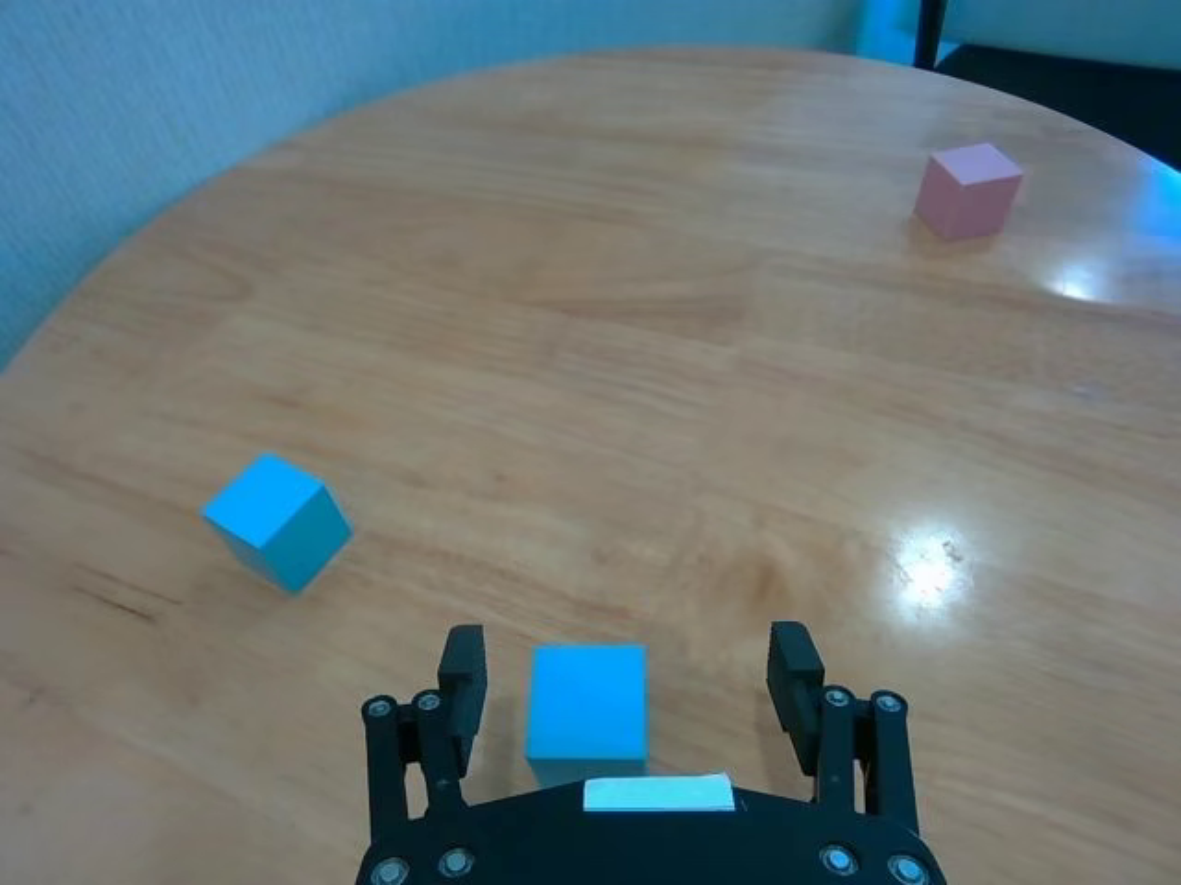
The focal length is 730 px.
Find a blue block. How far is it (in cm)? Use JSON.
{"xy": [281, 520], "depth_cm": 23.4}
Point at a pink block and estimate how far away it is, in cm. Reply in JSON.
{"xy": [969, 183], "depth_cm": 32.3}
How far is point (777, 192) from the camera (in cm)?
38.5
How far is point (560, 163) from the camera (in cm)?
42.7
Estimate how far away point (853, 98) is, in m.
0.445
